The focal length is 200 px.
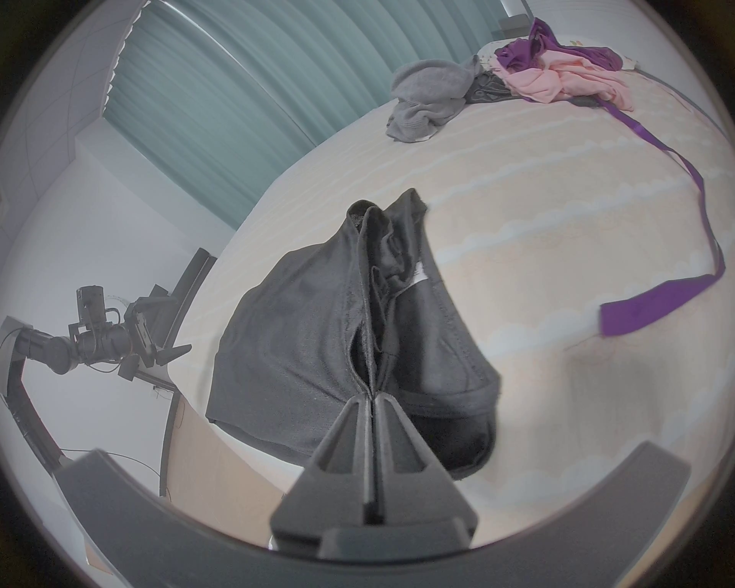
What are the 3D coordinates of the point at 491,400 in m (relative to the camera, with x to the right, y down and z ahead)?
(0.060, 0.051, 0.080)

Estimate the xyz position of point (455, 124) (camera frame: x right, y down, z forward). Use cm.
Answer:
(15.0, -28.8, 25.6)

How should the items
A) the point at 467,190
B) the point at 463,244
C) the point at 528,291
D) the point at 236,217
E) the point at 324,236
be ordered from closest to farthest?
1. the point at 528,291
2. the point at 463,244
3. the point at 467,190
4. the point at 324,236
5. the point at 236,217

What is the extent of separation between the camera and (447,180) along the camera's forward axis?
188 millimetres

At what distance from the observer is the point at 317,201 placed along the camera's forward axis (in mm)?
380

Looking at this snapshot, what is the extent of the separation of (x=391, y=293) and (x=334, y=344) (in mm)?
55

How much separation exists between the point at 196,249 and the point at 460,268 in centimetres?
283.4

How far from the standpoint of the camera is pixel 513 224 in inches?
4.83

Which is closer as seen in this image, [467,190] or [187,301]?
[467,190]

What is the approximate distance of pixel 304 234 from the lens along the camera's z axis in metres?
0.32

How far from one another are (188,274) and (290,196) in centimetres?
215.9

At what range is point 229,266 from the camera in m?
0.60

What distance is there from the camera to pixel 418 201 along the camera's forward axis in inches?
6.87

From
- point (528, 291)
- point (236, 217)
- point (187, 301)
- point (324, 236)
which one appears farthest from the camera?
point (236, 217)

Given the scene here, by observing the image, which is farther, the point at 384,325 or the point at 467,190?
the point at 467,190

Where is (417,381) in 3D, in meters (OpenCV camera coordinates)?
(0.029, 0.049, 0.105)

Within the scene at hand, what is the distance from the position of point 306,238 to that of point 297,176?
62.7 centimetres

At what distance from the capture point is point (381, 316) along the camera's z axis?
126mm

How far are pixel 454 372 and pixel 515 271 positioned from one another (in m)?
0.07

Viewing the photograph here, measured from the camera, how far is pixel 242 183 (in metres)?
1.71

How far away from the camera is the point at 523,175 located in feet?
0.44

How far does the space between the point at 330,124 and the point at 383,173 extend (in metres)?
1.46

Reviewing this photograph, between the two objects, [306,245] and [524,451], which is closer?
[524,451]
